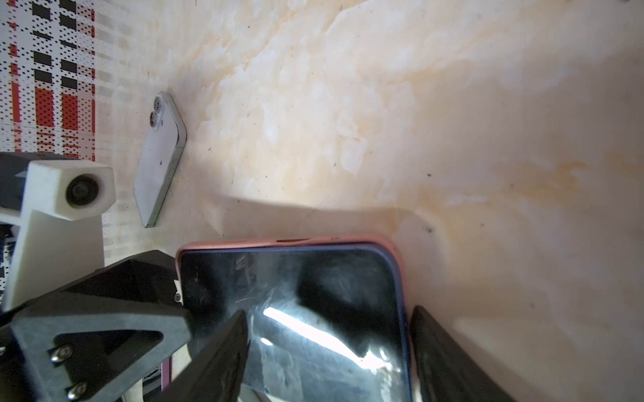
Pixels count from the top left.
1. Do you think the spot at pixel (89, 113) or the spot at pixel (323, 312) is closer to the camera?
the spot at pixel (323, 312)
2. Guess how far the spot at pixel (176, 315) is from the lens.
12.9 cm
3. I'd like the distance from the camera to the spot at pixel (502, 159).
7.8 cm
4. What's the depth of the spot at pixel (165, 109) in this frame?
22.9 cm
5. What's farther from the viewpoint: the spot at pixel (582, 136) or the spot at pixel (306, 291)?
the spot at pixel (306, 291)
